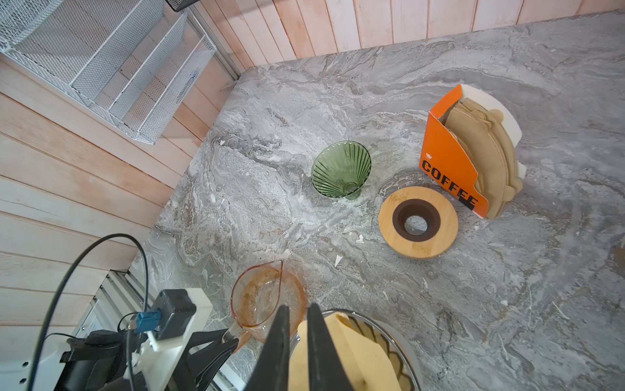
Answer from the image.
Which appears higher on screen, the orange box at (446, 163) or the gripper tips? the orange box at (446, 163)
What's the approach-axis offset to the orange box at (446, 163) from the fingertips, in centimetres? 21.3 cm
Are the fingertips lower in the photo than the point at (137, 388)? no
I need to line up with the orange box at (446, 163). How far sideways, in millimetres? right 203 mm
